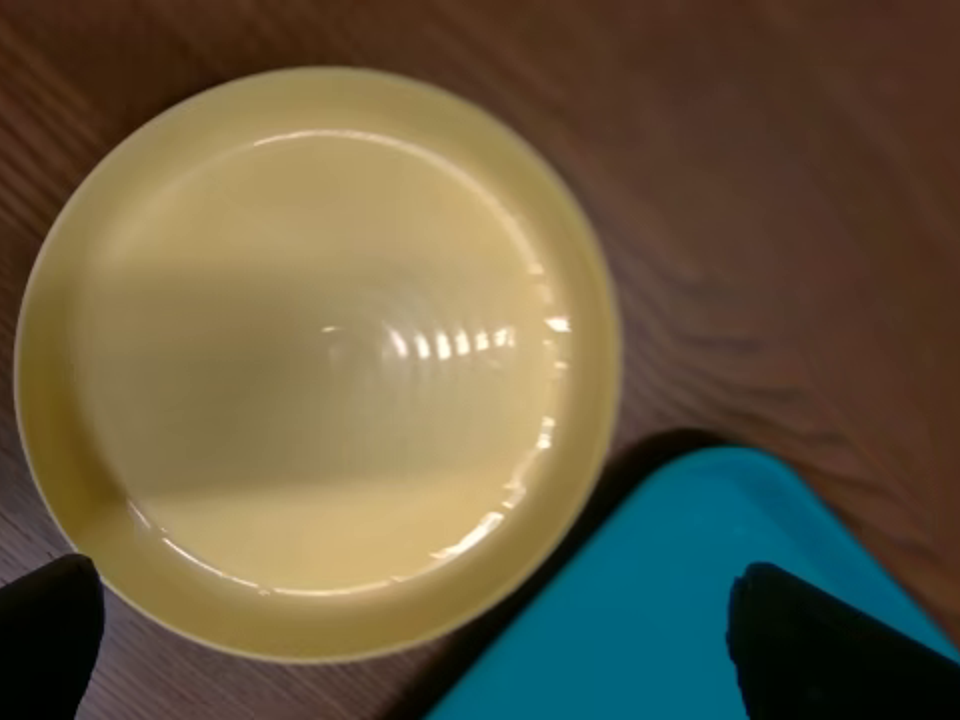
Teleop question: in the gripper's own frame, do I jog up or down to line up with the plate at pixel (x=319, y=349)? down
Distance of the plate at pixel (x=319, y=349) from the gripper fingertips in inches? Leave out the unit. 5.4
